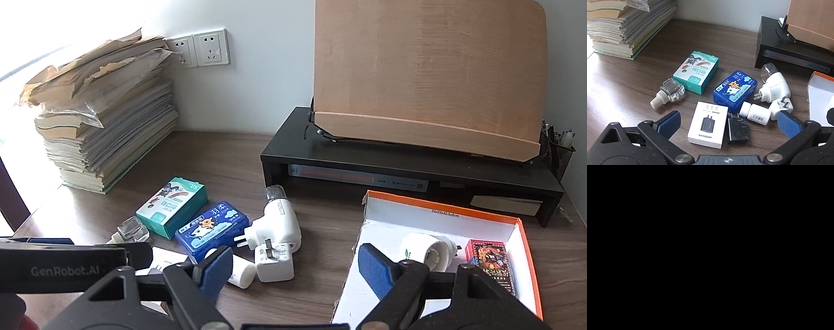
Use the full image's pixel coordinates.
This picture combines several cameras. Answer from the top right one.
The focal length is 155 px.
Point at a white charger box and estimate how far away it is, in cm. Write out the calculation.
Pixel: (707, 125)
Edge pixels: (691, 121), (724, 128)
Span in the image = √((724 - 691)² + (128 - 121)²) = 34 px
Real span ≈ 5.8 cm
Depth = focal length × real span / span in the image = 155 × 5.8 / 34 = 26.4 cm
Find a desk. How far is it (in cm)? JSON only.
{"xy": [626, 80], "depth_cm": 32.8}
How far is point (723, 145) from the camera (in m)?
0.254
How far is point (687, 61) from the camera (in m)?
0.354
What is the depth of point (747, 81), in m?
0.328
